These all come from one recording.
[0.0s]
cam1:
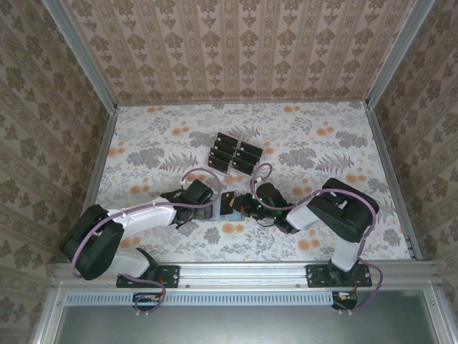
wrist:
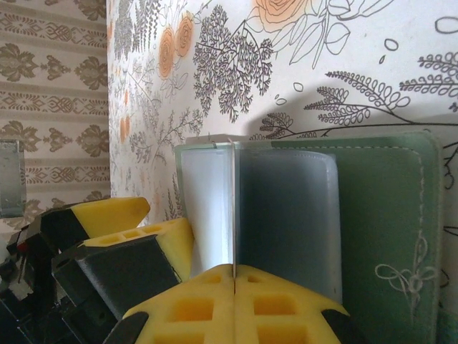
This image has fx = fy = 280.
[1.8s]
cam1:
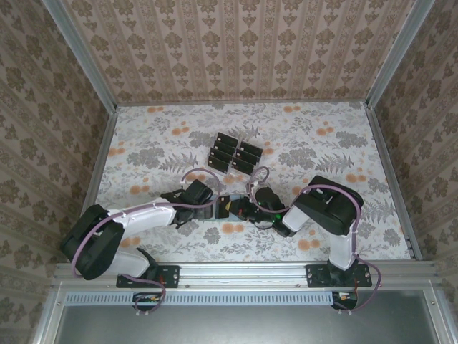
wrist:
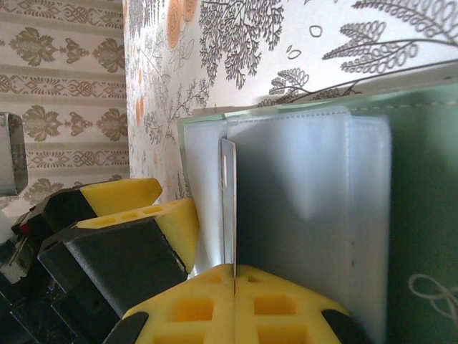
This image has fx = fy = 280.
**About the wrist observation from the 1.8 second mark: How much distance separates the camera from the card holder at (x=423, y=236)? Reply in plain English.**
Estimated at 55 mm.

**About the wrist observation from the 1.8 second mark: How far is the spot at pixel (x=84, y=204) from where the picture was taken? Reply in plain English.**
I'd estimate 220 mm.

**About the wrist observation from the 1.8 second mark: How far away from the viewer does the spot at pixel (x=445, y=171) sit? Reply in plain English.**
Approximately 51 mm.

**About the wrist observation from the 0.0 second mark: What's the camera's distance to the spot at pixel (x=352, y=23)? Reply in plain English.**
About 83 mm.

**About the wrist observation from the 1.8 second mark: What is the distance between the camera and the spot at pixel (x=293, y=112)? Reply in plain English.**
80 mm or so.

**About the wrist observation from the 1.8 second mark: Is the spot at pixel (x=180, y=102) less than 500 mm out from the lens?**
Yes

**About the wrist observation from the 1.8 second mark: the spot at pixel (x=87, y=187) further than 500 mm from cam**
No

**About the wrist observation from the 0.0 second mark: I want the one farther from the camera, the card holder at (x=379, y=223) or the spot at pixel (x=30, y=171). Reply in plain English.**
The spot at pixel (x=30, y=171) sits farther back.

